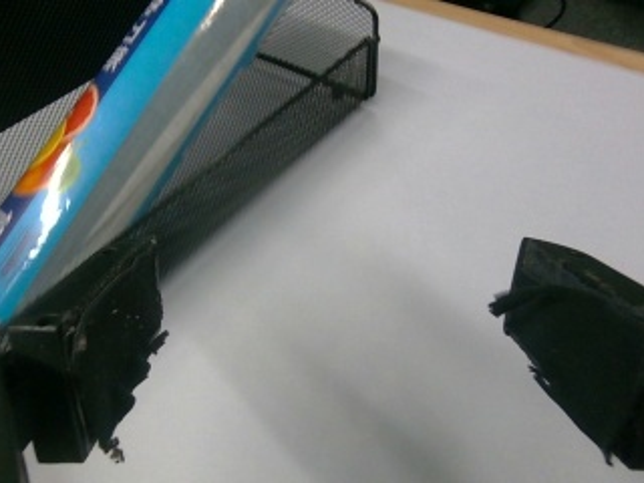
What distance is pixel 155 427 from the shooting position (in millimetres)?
207

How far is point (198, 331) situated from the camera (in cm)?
23.7

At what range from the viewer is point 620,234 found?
249mm

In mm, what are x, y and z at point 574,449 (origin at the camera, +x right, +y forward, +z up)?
(104, 189, -86)

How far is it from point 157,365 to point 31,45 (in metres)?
0.281

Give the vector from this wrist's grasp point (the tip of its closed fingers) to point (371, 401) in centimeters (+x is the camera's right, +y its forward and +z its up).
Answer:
(2.2, 9.4, -6.8)

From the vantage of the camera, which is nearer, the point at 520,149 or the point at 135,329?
the point at 135,329

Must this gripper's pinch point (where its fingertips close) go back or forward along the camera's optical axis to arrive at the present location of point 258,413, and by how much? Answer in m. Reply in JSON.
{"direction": "forward", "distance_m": 0.095}

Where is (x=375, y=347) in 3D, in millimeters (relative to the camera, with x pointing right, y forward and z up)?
(26, 222, -53)

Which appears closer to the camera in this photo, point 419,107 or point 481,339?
point 481,339

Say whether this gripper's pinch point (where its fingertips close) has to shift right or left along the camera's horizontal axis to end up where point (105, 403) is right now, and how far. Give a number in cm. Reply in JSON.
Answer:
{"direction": "left", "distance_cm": 3.6}

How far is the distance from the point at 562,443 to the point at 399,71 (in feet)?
0.921

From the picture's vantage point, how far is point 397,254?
254 mm

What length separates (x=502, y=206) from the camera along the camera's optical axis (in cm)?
26.7

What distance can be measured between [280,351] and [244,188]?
4.53 inches

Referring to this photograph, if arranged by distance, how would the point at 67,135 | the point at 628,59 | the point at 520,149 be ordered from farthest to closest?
1. the point at 628,59
2. the point at 520,149
3. the point at 67,135

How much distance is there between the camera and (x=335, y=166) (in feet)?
0.986

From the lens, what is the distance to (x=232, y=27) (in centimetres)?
22.7

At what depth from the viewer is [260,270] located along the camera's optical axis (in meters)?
0.256

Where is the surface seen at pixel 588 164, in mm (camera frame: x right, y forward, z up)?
(163, 280, 48)

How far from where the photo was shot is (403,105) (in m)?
0.331

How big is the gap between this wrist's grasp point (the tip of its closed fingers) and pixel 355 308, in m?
0.128

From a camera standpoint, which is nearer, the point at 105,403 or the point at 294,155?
the point at 105,403

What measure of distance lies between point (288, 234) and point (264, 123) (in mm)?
68

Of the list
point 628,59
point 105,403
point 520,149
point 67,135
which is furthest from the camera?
point 628,59

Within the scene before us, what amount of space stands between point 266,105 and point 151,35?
0.137 m
